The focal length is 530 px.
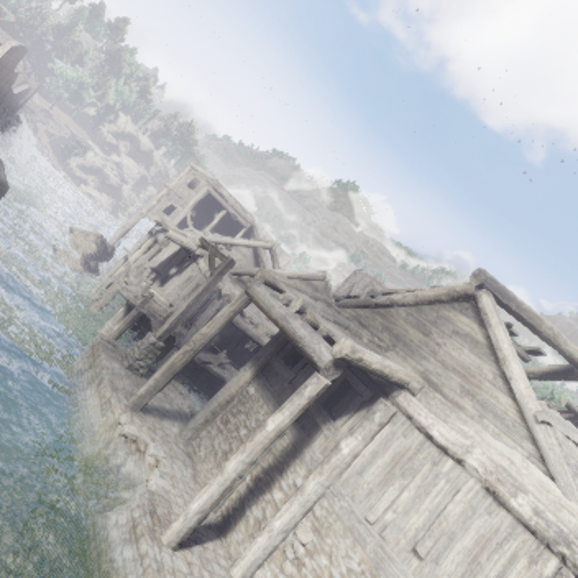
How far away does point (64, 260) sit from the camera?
30650mm

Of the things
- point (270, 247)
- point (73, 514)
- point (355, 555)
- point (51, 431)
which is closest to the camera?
point (355, 555)

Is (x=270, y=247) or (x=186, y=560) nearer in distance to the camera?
(x=186, y=560)

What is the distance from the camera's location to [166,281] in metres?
30.0

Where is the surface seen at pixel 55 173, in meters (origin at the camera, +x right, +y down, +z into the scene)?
(-26.53, -13.32, 58.81)

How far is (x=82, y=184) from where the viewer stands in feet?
225

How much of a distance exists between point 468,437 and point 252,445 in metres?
4.30

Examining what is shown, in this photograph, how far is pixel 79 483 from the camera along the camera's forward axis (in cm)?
1272

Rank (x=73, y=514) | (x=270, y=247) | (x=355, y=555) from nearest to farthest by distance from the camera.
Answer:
(x=355, y=555), (x=73, y=514), (x=270, y=247)

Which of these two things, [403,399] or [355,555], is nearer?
[355,555]

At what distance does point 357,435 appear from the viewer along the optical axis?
12.0 m

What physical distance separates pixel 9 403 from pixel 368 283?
32877mm

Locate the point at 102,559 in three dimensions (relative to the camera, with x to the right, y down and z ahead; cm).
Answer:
(-365, 522, 1079)

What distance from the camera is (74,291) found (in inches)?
1033

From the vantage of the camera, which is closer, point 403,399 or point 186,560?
point 186,560

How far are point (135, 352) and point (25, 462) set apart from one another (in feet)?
18.5

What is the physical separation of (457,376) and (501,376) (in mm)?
1013

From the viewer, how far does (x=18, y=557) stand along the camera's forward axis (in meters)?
9.53

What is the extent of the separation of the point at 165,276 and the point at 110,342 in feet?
43.1

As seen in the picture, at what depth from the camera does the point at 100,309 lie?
2669 cm

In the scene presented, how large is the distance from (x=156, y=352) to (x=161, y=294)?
10358 millimetres

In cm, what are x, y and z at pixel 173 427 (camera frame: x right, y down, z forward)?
(-344, 405, 1606)

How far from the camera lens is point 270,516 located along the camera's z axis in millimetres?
12540
